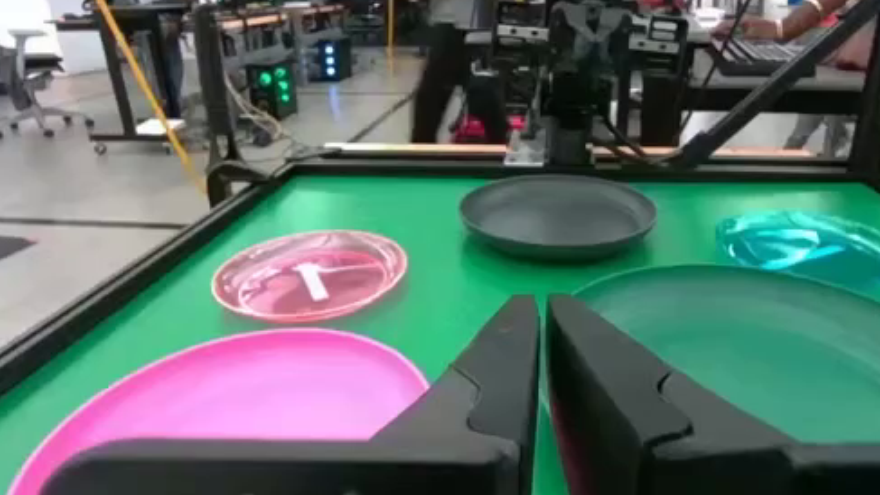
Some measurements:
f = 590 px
How far would my fingertips travel in a straight line to get to the pink plate @ (313, 275) (meters)? Number only.
0.439
